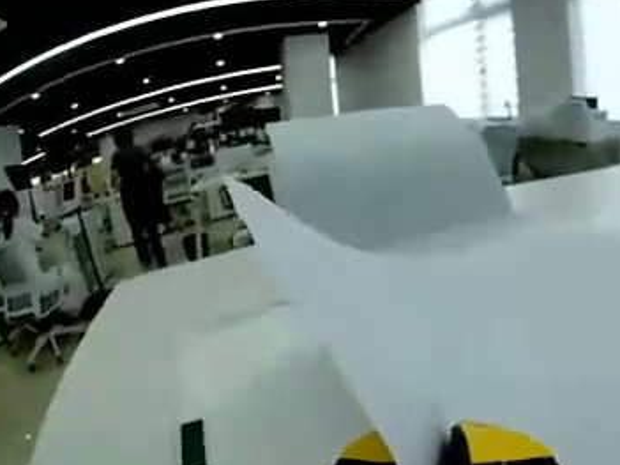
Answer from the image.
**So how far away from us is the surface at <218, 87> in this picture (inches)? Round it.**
About 231 inches.

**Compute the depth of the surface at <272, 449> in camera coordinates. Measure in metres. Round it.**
About 0.13 metres.

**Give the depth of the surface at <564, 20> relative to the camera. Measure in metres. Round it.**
About 2.05 metres.

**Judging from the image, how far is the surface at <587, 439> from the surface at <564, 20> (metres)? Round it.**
About 3.16 metres.

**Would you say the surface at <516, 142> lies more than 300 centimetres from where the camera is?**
No.

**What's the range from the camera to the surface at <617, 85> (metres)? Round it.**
About 1.79 metres.

